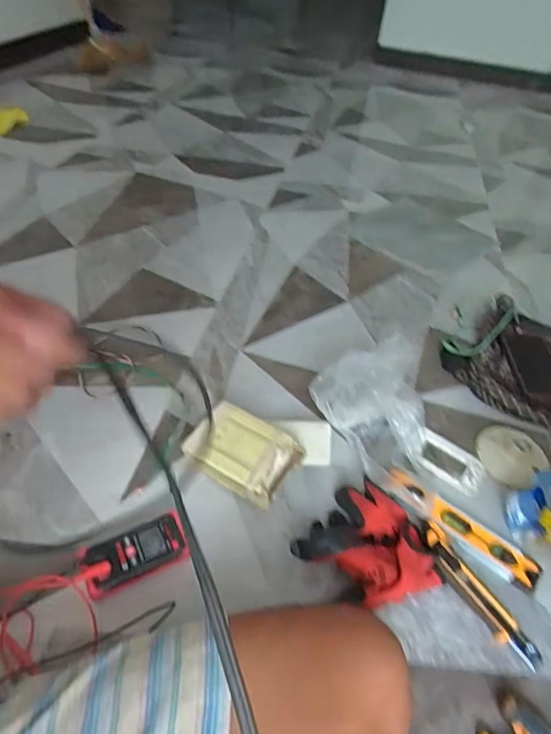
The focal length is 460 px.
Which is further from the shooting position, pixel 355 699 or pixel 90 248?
pixel 90 248

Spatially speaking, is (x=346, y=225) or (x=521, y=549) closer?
(x=521, y=549)

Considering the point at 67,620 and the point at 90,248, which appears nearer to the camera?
the point at 67,620

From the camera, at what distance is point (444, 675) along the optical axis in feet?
1.616

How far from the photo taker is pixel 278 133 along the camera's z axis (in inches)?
70.47

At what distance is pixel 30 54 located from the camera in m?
2.121

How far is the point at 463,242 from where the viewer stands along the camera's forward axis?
4.130 ft

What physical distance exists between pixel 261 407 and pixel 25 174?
0.959 meters

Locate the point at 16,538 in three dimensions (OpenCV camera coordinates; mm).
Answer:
(-322, 213, 576)

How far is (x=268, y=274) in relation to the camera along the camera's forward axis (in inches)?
39.42

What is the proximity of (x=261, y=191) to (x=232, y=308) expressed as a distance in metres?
0.713

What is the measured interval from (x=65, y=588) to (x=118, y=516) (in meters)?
0.105

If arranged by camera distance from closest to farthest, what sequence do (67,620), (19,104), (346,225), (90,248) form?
(67,620) < (90,248) < (346,225) < (19,104)

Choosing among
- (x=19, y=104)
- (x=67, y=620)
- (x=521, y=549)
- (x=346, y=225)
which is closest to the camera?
(x=67, y=620)

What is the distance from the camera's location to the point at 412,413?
0.692 m

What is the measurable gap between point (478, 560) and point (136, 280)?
0.761m

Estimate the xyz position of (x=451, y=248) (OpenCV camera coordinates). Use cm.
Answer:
(48.0, -32.2, 126.1)

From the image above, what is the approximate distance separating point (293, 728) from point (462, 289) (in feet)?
2.958

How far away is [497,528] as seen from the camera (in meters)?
0.630

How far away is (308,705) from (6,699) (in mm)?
236

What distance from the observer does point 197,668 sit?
1.199ft

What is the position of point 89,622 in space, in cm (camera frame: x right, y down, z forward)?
(-20.5, 28.2, 51.0)

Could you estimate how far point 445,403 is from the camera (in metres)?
0.794
